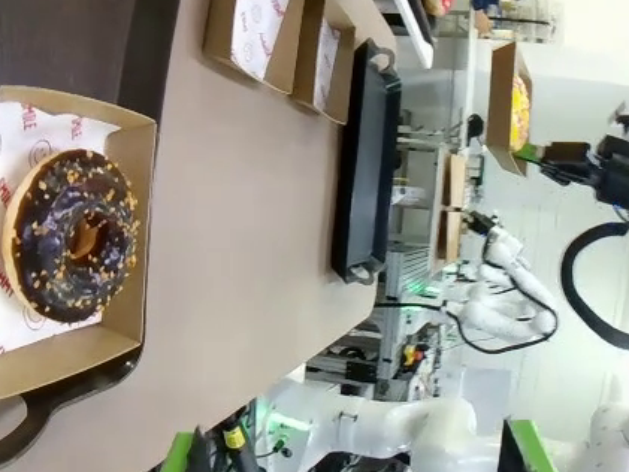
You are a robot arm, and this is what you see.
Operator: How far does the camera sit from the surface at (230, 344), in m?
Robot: 0.532 meters
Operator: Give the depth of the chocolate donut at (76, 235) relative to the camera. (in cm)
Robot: 27.7 centimeters
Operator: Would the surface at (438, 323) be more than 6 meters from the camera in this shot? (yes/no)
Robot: no
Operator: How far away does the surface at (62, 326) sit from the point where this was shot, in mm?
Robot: 297 millimeters
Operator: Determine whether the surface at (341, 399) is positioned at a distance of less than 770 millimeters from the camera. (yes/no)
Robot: no
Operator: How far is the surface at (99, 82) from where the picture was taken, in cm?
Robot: 31.4 centimeters
